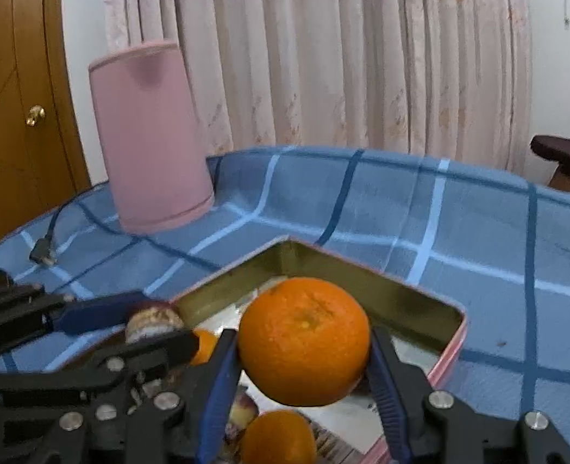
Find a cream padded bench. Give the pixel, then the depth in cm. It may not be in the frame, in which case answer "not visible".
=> not visible
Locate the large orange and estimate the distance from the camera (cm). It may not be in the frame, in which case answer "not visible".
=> 305,341, 9.4 centimetres
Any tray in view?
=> Yep
